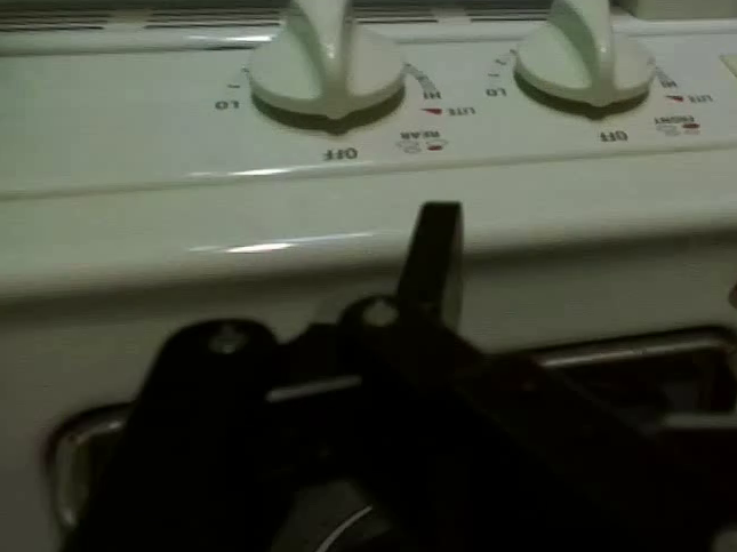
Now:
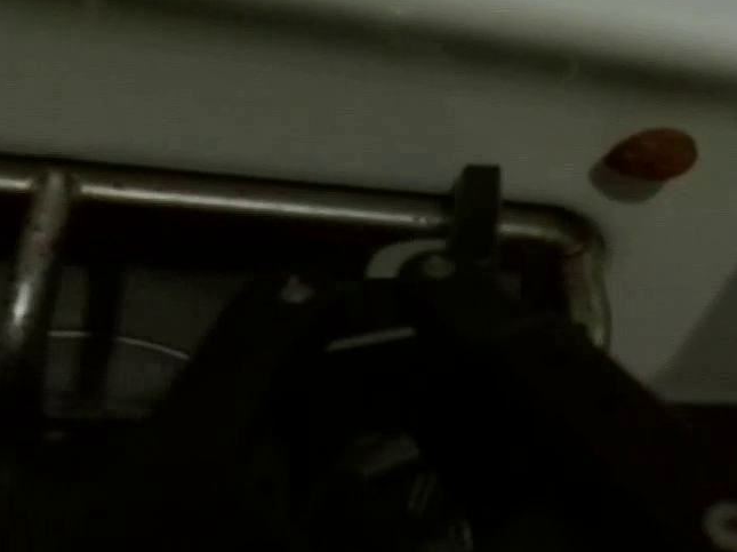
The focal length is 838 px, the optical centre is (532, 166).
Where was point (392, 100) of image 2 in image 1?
[614, 282]
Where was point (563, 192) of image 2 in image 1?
[714, 315]
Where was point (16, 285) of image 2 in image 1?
hidden
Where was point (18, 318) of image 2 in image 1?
hidden
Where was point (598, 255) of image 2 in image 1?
out of view
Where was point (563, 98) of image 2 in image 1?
[705, 258]
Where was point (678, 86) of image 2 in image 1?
out of view
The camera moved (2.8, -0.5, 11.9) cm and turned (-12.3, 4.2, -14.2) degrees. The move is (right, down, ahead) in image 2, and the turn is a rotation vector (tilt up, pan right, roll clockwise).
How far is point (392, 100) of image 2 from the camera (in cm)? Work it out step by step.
In image 1: (614, 282)
Lens distortion: small
With the camera's turn undone = (614, 282) rotated by (12.3, -4.2, 14.2) degrees = (544, 112)
Shift in x = 544 - 392 = 152 px
Pixels from centre = 544 - 532 = 12 px
Depth = (focal length * move right - pixels from centre * move ahead) / shift = (838 * 2.8 - 12 * 11.9) / 152 = (2346.4 - 142.8) / 152 = 2203.6 / 152 = 14.5 cm
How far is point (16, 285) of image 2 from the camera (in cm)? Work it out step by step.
In image 1: hidden, so can't triangulate
Estimated depth ≈ 12.7 cm
